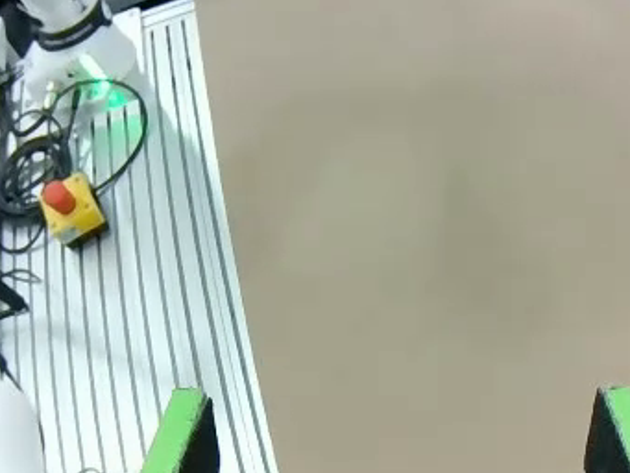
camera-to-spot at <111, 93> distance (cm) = 107.4
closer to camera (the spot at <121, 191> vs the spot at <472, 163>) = spot at <472, 163>
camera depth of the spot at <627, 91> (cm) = 74.6
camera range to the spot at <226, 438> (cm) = 78.1
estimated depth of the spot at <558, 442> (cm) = 57.6
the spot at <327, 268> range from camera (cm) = 71.0
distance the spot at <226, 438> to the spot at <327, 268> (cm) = 25.3
